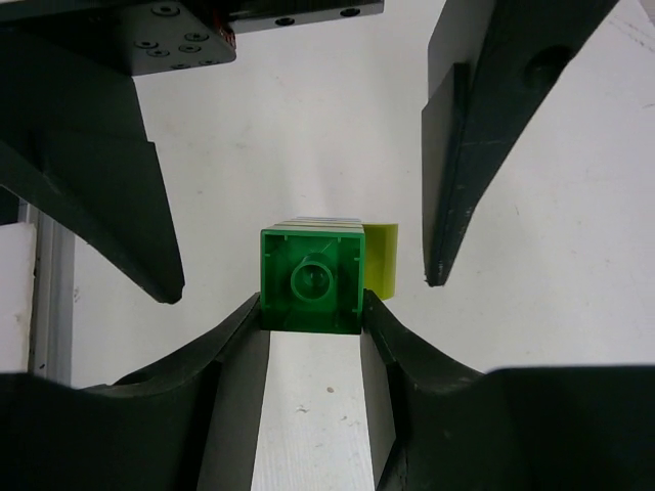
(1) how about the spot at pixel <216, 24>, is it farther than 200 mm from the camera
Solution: no
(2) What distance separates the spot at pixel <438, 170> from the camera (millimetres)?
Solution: I'd estimate 107 mm.
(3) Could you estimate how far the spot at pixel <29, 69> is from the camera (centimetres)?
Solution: 9.2 cm or so.
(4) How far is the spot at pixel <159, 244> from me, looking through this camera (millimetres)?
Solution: It's roughly 137 mm from the lens.
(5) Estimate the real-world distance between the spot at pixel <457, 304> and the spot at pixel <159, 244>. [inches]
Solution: approx 11.5 in
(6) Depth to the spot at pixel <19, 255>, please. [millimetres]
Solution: Looks like 355 mm.
